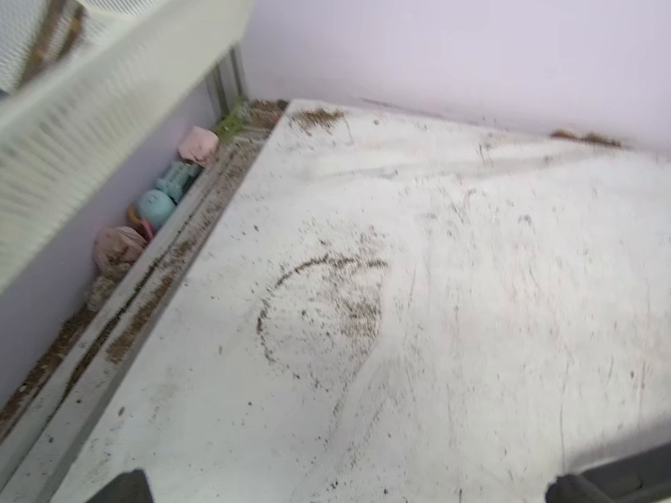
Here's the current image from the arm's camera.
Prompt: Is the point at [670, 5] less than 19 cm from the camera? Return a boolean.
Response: false

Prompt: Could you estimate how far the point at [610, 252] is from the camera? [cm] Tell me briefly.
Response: Estimated at 29.8 cm.

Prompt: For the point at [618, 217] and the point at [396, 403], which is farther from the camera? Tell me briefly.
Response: The more distant is the point at [618, 217].

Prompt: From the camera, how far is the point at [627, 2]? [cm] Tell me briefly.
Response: About 31.4 cm.

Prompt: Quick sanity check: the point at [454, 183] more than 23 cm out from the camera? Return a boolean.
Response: true

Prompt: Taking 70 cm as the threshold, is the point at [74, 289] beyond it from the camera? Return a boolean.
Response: false

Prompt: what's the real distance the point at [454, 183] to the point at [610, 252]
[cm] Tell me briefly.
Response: Around 12.8 cm.

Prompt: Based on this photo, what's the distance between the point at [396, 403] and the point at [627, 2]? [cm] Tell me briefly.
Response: Close to 33.4 cm.

